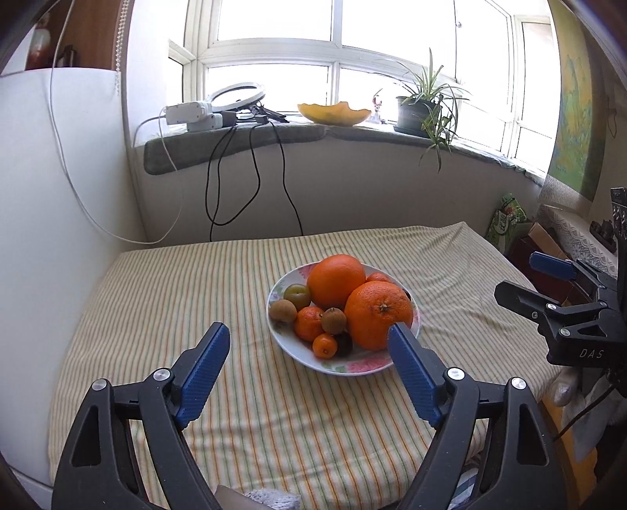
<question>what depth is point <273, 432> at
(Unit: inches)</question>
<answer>~6.8 in</answer>
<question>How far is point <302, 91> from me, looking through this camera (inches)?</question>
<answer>~41.6 in</answer>
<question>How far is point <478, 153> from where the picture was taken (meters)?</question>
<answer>~0.579 m</answer>
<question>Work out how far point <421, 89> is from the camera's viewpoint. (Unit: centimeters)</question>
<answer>~52.7 cm</answer>
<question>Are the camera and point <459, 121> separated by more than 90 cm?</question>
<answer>yep</answer>
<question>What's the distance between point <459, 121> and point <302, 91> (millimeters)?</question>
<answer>~1106 mm</answer>
